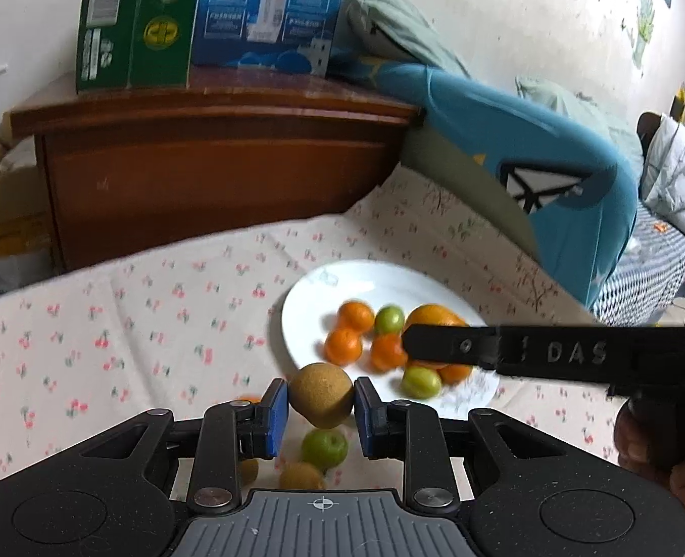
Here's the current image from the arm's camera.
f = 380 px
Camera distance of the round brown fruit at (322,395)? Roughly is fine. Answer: 14 centimetres.
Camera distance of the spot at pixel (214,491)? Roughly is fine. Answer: 6 centimetres.
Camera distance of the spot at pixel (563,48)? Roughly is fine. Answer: 101 centimetres.
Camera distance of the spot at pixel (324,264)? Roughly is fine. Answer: 42 centimetres.
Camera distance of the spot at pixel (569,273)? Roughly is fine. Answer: 34 centimetres.
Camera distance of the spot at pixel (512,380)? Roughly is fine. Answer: 33 centimetres.
